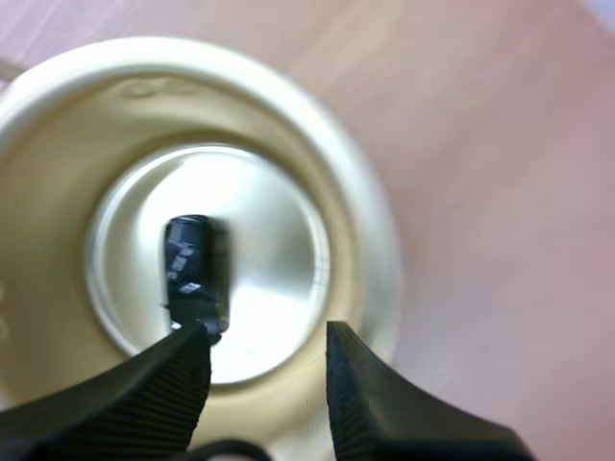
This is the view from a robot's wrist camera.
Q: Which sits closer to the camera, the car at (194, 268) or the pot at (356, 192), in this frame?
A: the pot
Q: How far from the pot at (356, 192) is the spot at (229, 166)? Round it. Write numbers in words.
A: nine centimetres
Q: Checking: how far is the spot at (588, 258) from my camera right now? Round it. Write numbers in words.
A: nineteen centimetres
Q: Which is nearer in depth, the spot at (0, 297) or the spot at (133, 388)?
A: the spot at (133, 388)
